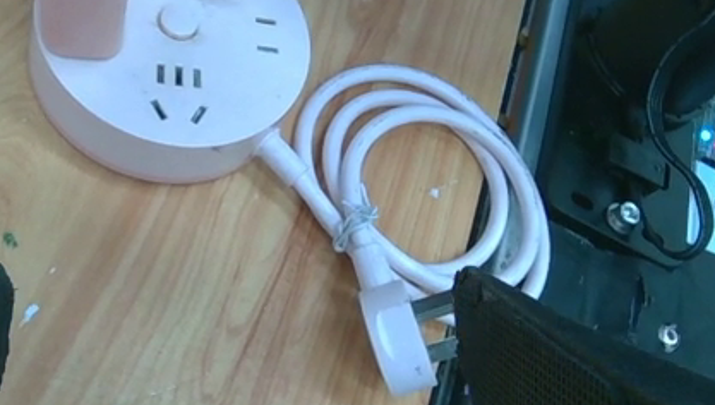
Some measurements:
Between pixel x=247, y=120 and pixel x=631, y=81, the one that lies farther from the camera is pixel x=631, y=81.
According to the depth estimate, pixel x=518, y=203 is 315 millimeters from the camera.
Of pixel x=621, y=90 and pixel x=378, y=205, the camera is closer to pixel x=378, y=205.
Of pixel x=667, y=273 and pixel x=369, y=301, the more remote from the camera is pixel x=667, y=273.
